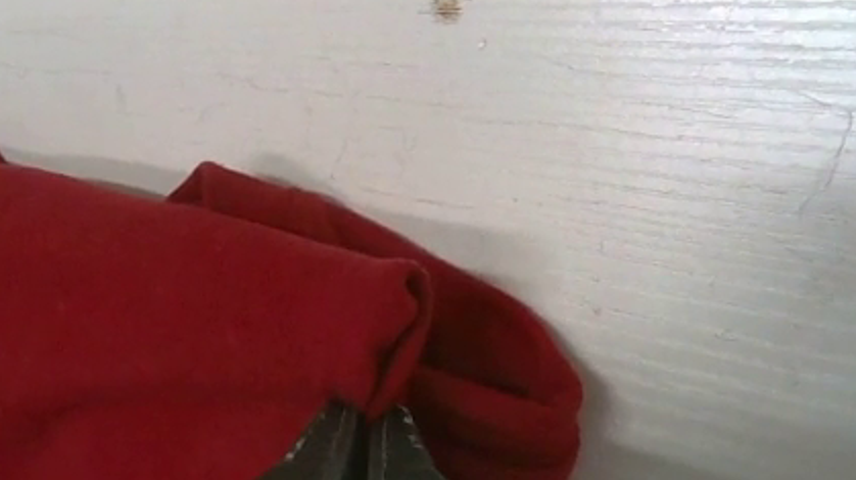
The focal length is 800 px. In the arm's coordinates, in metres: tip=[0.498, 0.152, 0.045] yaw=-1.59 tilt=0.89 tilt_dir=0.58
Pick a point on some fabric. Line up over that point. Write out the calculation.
Fabric: pixel (78, 360)
Going straight down, the gripper lands at: (446, 394)
Offset right in the image ≈ -0.097 m
Offset up in the image ≈ -0.002 m
Image right, in the arm's axes = (cos(yaw), sin(yaw)) = (cos(-1.59), sin(-1.59)) = (-0.019, -1.000)
Image up, in the arm's axes = (-sin(yaw), cos(yaw)) = (1.000, -0.019)
Move = offset right × image right + offset up × image up = -0.097 × (-0.019, -1.000) + (-0.002) × (1.000, -0.019) = (0.000, 0.097) m
Goal = tip + move = (0.498, 0.152) + (0.000, 0.097) = (0.498, 0.249) m
Distance to move = √(0.000² + 0.097²) = 0.097 m
Lined up before the move (within 0.02 m)? 0.097 ≥ 0.02, so no
